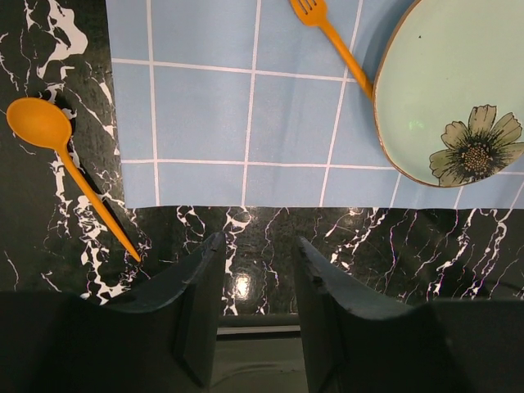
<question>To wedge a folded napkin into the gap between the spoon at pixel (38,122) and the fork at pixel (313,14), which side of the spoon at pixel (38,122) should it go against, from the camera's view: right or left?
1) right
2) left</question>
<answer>1</answer>
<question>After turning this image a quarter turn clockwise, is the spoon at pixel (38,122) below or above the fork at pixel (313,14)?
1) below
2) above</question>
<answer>2</answer>
